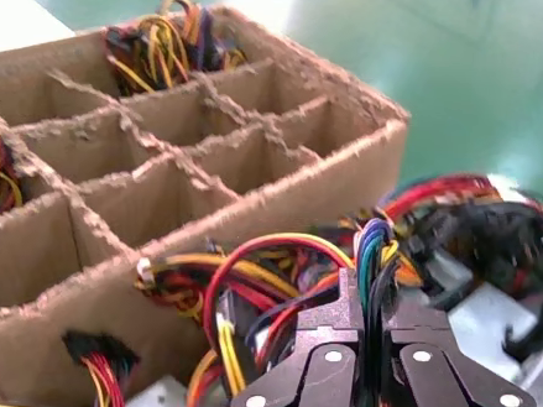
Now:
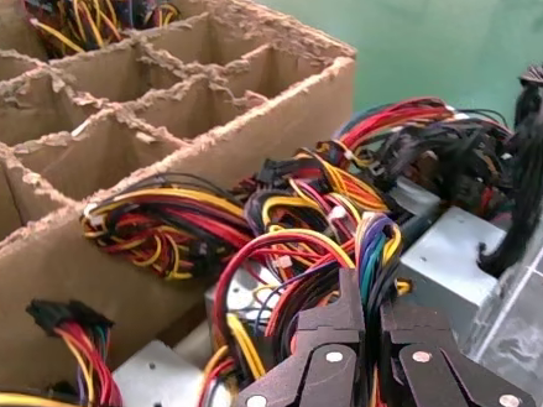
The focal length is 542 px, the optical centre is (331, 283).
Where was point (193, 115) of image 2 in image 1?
[246, 162]
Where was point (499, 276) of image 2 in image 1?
[522, 361]
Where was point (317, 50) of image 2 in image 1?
[372, 109]
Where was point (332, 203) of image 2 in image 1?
hidden
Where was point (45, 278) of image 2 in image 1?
[93, 321]
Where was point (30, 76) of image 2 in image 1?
[101, 113]
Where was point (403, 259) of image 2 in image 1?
hidden
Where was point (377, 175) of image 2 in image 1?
[416, 251]
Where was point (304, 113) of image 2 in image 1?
[352, 174]
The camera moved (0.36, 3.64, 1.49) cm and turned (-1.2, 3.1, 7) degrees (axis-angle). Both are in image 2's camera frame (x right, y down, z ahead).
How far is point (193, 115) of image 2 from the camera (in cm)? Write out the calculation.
Match in image 1: (246, 162)
Lens distortion: small
With the camera's turn undone = (246, 162) rotated by (1.2, -3.1, -7) degrees = (200, 162)
Parallax in y = 162 - 115 = 47 px
Pixels from centre = 162 - 283 = -121 px
Depth = (focal length · move down - pixels from centre · move ahead) / parallax = (542 · 3.64 - (-121) · 1.49) / 47 = (1972.88 - (-180.29)) / 47 = 2153.17 / 47 = 45.8 cm
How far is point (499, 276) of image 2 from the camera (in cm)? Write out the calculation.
Match in image 1: (522, 361)
Lens distortion: small
With the camera's turn undone = (522, 361) rotated by (1.2, -3.1, -7) degrees = (496, 327)
Parallax in y = 327 - 276 = 51 px
Pixels from centre = 327 - 283 = 44 px
Depth = (focal length · move down - pixels from centre · move ahead) / parallax = (542 · 3.64 - 44 · 1.49) / 51 = (1972.88 - 65.56) / 51 = 1907.32 / 51 = 37.4 cm
